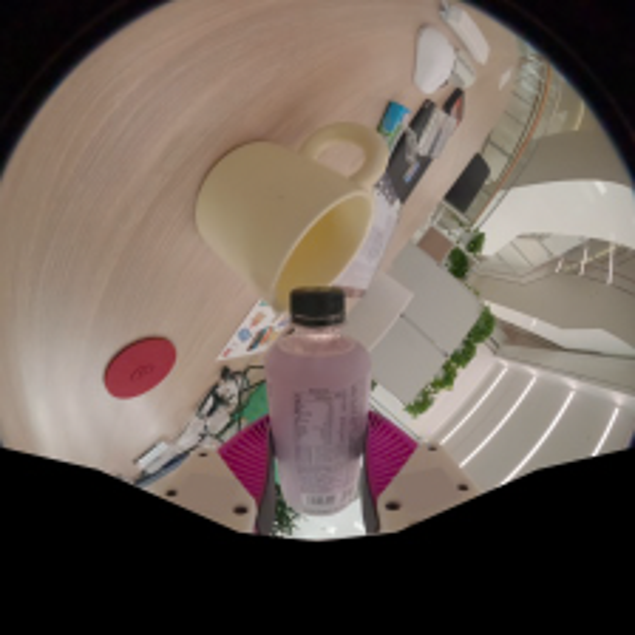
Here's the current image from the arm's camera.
<question>Which one's nearer, the white table near [114, 256] or the pale yellow cup near [321, 248]?</question>
<answer>white table</answer>
<question>Of the green plant near [454, 364] and the flat red disc near [143, 364], which lies nearer to the camera?</question>
<answer>flat red disc</answer>
<question>how far between the green plant near [454, 364] and the flat red disc near [143, 364]
(Unit: metres) Digits only.</question>
<answer>3.169</answer>
<question>Which would the camera see as farther away: pixel [446, 341] or pixel [389, 506]?</question>
<answer>pixel [446, 341]</answer>
<question>Find the difference in distance from the camera, pixel [452, 443] versus pixel [432, 267]. (Unit: metres) Digits only.</question>
<answer>2.344</answer>
